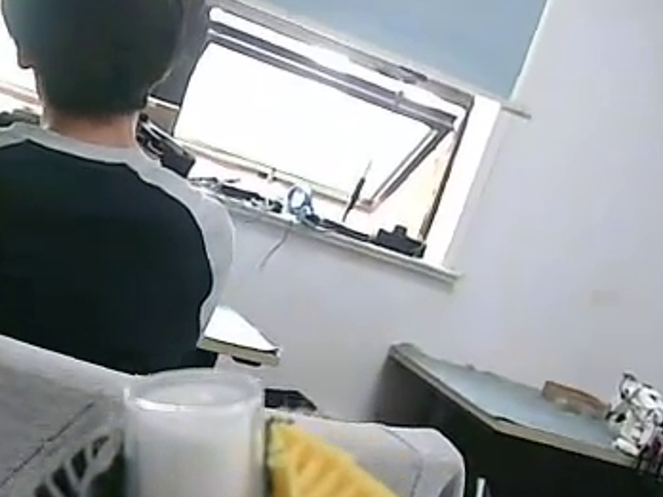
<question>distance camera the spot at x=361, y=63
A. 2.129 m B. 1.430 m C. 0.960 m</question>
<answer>A.</answer>
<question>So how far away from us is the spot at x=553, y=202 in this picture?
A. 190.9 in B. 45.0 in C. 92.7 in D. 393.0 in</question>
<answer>C.</answer>
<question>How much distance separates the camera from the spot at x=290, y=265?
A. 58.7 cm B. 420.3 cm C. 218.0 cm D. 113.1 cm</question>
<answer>C.</answer>
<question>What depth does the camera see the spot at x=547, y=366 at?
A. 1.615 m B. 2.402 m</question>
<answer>B.</answer>
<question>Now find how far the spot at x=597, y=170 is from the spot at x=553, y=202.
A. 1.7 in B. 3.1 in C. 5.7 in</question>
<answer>C.</answer>
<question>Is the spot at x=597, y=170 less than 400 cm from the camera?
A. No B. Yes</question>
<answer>B.</answer>
